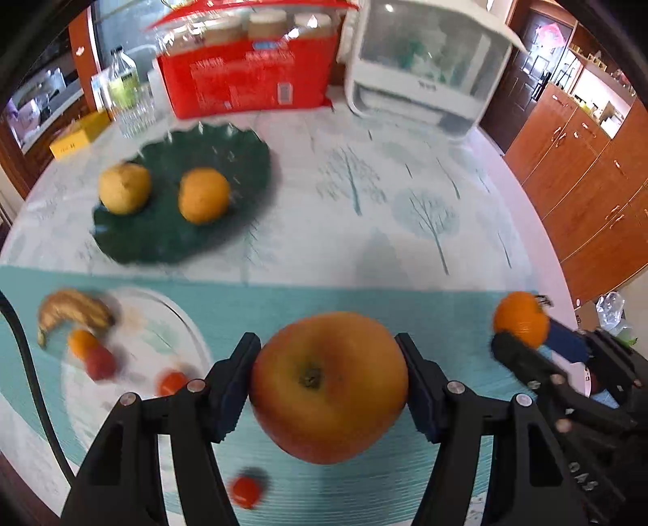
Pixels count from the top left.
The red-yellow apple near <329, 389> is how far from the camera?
3.0in.
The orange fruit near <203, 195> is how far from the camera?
7.9in.
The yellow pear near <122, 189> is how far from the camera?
7.6in.
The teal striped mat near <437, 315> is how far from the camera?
8.8in.
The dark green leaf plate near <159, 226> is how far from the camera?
9.0in.
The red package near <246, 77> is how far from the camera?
11.4in.
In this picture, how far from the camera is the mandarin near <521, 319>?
4.0in.
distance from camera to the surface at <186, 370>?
6.9in.
